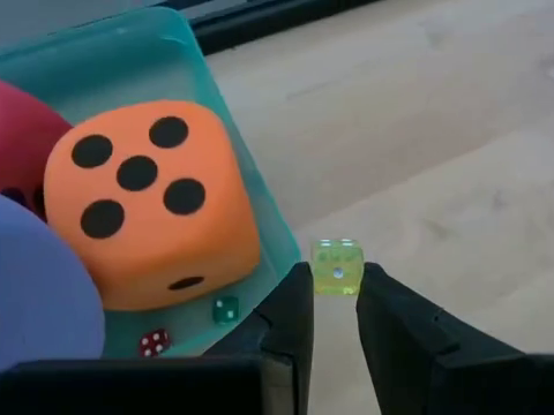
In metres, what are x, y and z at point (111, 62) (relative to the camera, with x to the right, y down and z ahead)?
(-0.109, -0.096, 0.254)

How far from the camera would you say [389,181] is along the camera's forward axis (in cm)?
25.0

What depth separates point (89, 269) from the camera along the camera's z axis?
144mm

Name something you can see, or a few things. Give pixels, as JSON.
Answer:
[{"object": "tiny clear yellow-green die", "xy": [336, 265]}]

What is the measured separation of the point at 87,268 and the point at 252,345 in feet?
0.353

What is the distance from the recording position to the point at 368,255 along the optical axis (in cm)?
23.0

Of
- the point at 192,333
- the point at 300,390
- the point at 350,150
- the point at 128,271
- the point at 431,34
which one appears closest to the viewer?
the point at 300,390

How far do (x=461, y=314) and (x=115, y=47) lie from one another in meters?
0.269

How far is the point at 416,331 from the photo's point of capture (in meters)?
0.063

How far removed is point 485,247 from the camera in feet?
0.758

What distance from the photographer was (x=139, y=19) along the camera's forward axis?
0.224 meters

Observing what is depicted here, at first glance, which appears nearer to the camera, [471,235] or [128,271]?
[128,271]

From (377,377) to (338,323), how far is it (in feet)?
0.442

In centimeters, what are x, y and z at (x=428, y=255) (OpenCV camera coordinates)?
(9.6, 3.0, 23.0)

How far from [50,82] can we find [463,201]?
286 mm

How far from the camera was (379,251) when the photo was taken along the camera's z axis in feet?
0.756

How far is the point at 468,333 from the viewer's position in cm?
6.2

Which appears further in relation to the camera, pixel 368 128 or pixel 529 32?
pixel 529 32
